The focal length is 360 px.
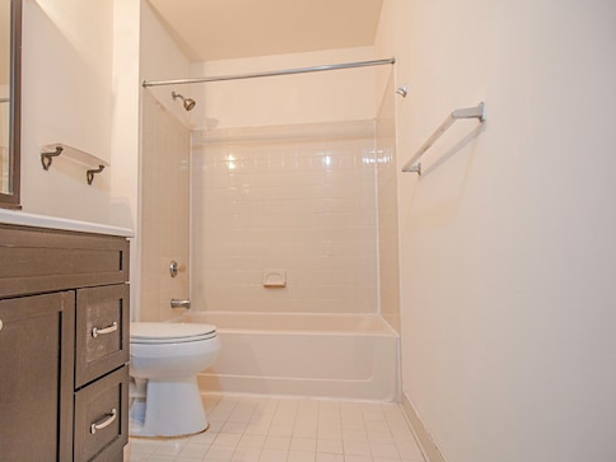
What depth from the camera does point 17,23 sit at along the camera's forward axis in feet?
4.41

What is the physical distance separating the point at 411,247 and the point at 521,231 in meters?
0.98

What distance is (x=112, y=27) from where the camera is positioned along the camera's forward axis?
2.00 m

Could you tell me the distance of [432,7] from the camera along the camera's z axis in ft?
4.56

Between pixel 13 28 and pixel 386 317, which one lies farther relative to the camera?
pixel 386 317

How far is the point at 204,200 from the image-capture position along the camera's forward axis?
2.85 metres

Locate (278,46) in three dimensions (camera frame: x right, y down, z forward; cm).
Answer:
(-24, -137, 273)

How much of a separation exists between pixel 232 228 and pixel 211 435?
161 centimetres

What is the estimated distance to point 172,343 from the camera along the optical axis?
57.4 inches

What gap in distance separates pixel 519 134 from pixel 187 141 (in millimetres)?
2486

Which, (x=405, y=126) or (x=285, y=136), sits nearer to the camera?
(x=405, y=126)

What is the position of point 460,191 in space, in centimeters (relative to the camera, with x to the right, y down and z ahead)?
(44, -11, 111)

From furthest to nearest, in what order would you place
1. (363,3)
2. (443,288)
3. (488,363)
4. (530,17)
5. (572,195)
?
1. (363,3)
2. (443,288)
3. (488,363)
4. (530,17)
5. (572,195)

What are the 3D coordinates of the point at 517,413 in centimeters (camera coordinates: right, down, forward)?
(43, 38, 78)

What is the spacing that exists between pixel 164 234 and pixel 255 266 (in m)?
0.77

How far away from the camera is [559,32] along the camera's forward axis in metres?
0.67

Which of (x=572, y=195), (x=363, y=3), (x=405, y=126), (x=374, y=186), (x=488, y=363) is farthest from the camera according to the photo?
(x=374, y=186)

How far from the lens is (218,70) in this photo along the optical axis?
2857mm

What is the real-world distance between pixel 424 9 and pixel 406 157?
0.61 m

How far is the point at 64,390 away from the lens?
900mm

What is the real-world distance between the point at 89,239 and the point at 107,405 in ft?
1.79

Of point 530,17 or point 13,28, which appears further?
point 13,28

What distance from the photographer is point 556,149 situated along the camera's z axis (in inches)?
26.7
